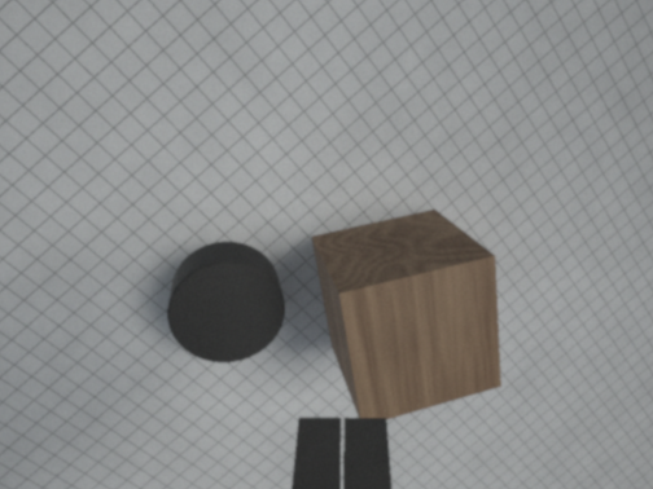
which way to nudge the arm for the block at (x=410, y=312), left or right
To grasp the block at (x=410, y=312), the jaws have to slide right.
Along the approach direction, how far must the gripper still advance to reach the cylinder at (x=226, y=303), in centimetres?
The approach-axis offset between the TCP and the cylinder at (x=226, y=303) is 7.8 centimetres.
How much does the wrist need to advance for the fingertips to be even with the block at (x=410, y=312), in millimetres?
Looking down the gripper's axis, the fingertips are behind the block at (x=410, y=312) by 60 millimetres.
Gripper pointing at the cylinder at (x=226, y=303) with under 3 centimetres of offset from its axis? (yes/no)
no
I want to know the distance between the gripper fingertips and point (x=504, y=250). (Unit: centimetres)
The distance separating point (x=504, y=250) from the fingertips is 15.5 centimetres.
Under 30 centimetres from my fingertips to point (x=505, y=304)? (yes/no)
yes
